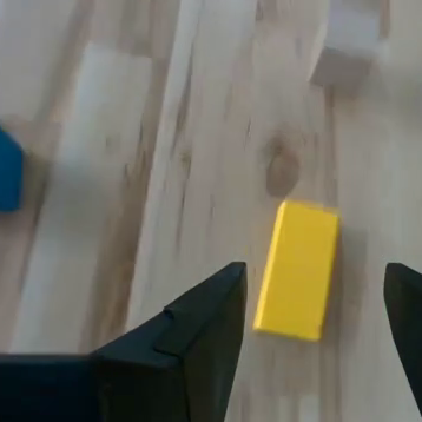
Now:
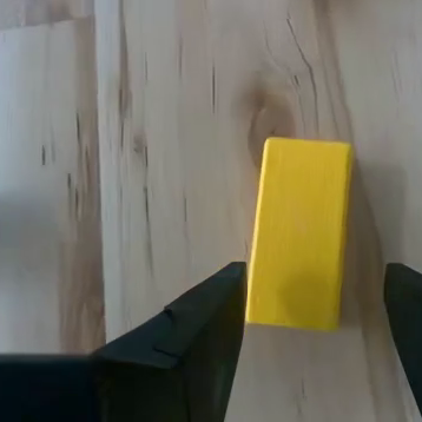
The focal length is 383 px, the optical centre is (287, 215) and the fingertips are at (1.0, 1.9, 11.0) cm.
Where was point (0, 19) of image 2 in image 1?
[98, 35]
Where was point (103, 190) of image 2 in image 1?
[151, 183]
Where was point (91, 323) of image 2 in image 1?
[121, 280]
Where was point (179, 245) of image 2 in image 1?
[202, 237]
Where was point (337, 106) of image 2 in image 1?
[330, 170]
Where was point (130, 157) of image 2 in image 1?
[177, 164]
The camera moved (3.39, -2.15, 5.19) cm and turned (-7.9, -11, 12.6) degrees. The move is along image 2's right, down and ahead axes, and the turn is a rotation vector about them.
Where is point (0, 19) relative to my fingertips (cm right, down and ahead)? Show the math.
Same point in image 1: (98, 35)
Lens distortion: small
With the camera's turn undone = (98, 35) rotated by (7.9, 11, -12.6) degrees = (134, 23)
Disparity in x = 134 - 0 = 134 px
Pixels from centre = 134 - 287 = -153 px
Depth = (focal length * move right - pixels from centre * move ahead) / disparity = (383 * 3.39 - (-153) * 5.19) / 134 = (1298.37 - (-794.07)) / 134 = 2092.44 / 134 = 15.6 cm
Right of the camera ≈ -11.9 cm
Down from the camera ≈ -8.1 cm
From the fingertips = (right, down, depth) - fingertips = (-11.9, -8.1, 15.6) - (1.0, 1.9, 11.0) = (-12.9, -10.0, 4.6) cm
Is that point where the fingertips would close? no
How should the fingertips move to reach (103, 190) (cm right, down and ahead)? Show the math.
Same point in image 1: (151, 183)
Lens distortion: small
With the camera's turn undone = (151, 183) rotated by (7.9, 11, -12.6) degrees = (218, 154)
Disparity in x = 218 - 103 = 115 px
Pixels from centre = 218 - 287 = -69 px
Depth = (focal length * move right - pixels from centre * move ahead) / disparity = (383 * 3.39 - (-69) * 5.19) / 115 = (1298.37 - (-358.11)) / 115 = 1656.48 / 115 = 14.4 cm
Right of the camera = (x - centre x) * depth / focal length = (103 - 287) * 14.4 / 383 = -6.9 cm
Down from the camera = (y - centre y) * depth / focal length = (190 - 215) * 14.4 / 383 = -0.9 cm
From the fingertips = (right, down, depth) - fingertips = (-6.9, -0.9, 14.4) - (1.0, 1.9, 11.0) = (-7.9, -2.8, 3.4) cm
Is that point where the fingertips would close? no
